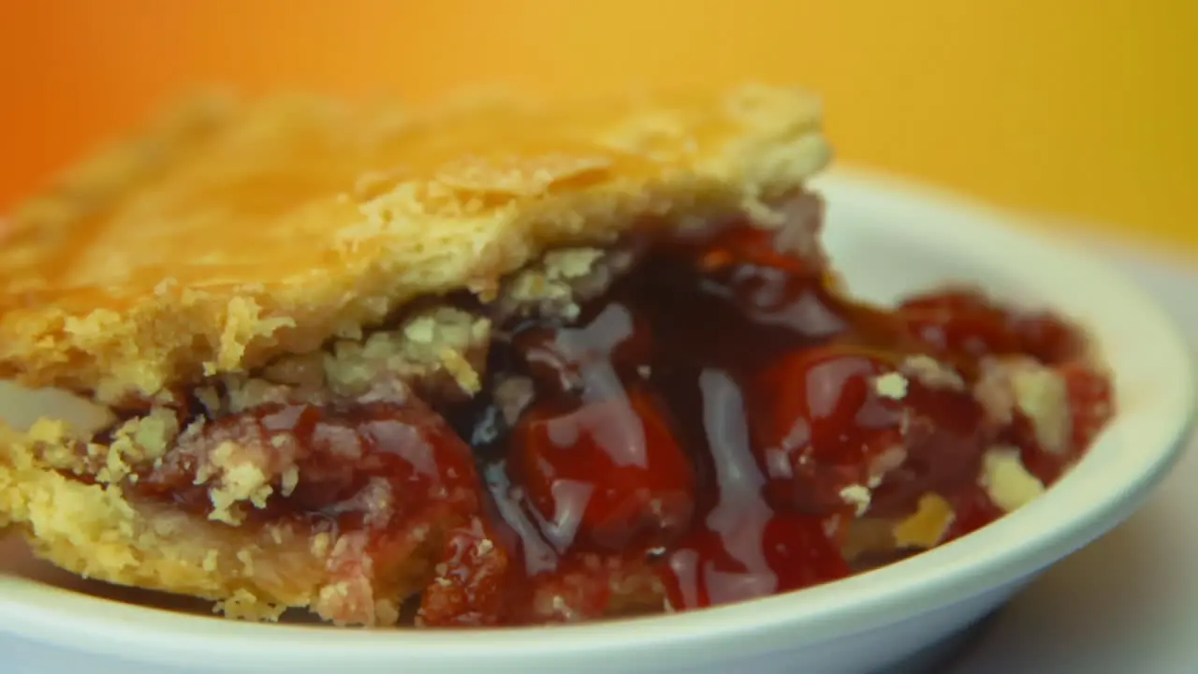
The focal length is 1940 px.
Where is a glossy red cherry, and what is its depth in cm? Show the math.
Position in the image: (863, 432)
Endpoints: (755, 425), (987, 439)
Span in pixels = sqrt((987 - 755)^2 + (439 - 425)^2) = 232 px
Real span ≈ 2.1 cm
Distance = focal length * real span / span in pixels = 1940 * 2.1 / 232 = 17.6 cm
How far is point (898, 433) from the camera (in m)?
0.17
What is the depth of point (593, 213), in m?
0.18
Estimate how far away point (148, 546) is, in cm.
16.6
